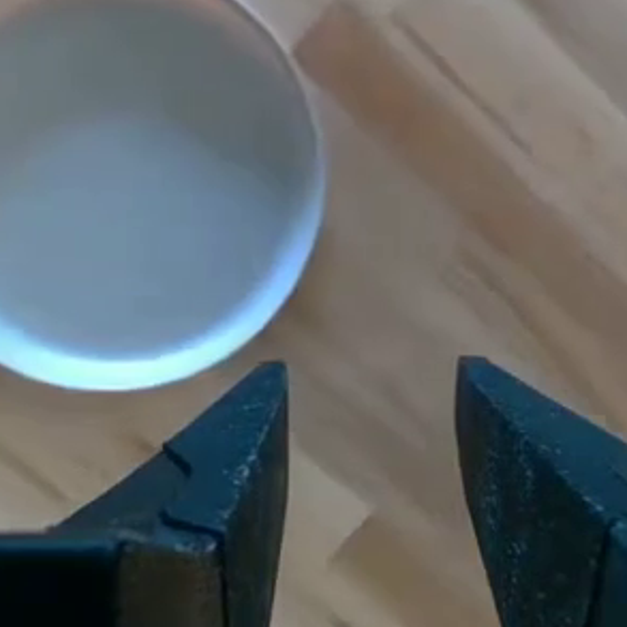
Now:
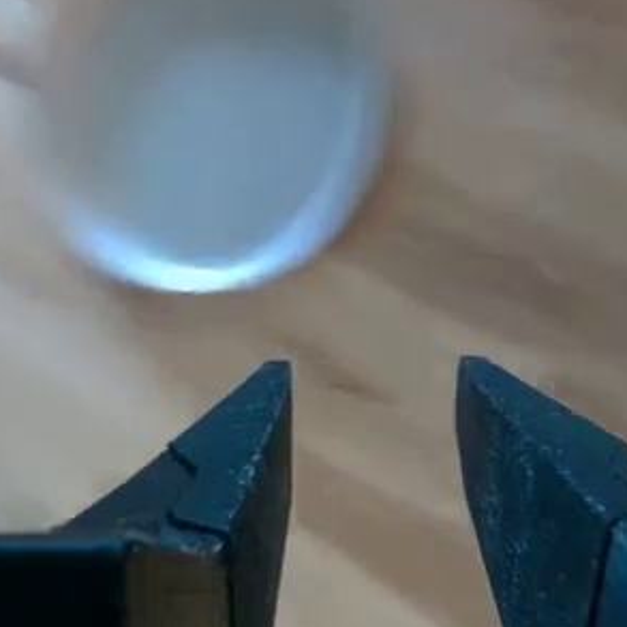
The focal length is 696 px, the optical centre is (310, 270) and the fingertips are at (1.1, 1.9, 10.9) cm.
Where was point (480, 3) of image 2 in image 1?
[408, 183]
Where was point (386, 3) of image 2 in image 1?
[325, 150]
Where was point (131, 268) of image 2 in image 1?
out of view
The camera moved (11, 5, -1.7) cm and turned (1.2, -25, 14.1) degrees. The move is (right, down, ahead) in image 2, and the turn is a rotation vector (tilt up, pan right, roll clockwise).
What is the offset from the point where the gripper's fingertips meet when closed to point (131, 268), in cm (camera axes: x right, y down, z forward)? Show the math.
In image 1: out of view, so can't triangulate
Depth by eye ~ 35.0 cm
Right of the camera = (x - centre x) * depth / focal length = (131 - 310) * 35.0 / 696 = -9.0 cm
Down from the camera = (y - centre y) * depth / focal length = (268 - 270) * 35.0 / 696 = -0.1 cm
Offset = (right, down, depth) - fingertips = (-9.0, -0.1, 35.0) - (1.1, 1.9, 10.9) = (-10.1, -2.0, 24.1) cm
Between the fingers? no
